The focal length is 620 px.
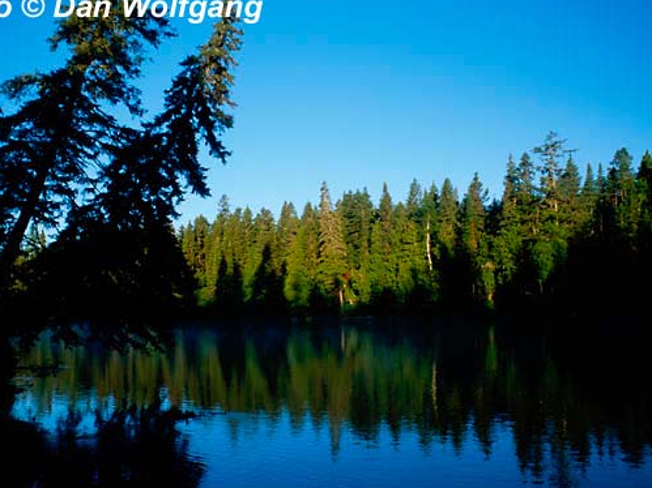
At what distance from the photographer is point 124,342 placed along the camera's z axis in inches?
701

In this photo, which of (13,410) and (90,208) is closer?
(90,208)

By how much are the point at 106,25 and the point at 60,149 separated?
391 cm

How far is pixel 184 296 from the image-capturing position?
19486mm

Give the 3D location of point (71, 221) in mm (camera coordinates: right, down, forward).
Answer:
(-7269, -651, 17510)

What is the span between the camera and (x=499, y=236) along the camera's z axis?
78019 mm

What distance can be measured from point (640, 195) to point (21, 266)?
183 feet

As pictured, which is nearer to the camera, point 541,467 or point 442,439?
point 541,467

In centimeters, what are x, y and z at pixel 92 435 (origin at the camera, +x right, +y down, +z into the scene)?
(-659, 540, 1733)

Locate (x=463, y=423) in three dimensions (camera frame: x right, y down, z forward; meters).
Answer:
(4.63, 6.07, 21.26)

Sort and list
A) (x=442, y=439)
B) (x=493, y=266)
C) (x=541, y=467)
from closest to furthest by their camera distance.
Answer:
(x=541, y=467) < (x=442, y=439) < (x=493, y=266)

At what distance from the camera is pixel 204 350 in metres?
50.9

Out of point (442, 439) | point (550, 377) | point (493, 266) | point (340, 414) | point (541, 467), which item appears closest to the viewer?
point (541, 467)

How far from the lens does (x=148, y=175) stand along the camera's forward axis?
18042 millimetres

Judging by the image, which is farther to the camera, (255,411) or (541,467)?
(255,411)

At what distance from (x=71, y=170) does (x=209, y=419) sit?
959cm

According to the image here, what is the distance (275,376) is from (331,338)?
26.5 metres

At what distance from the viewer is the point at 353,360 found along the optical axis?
132 feet

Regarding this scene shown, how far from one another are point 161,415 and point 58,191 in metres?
7.65

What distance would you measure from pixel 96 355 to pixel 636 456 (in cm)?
3996

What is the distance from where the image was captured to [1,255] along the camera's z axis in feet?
55.2

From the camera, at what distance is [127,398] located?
25.3m

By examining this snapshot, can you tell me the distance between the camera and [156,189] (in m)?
18.3
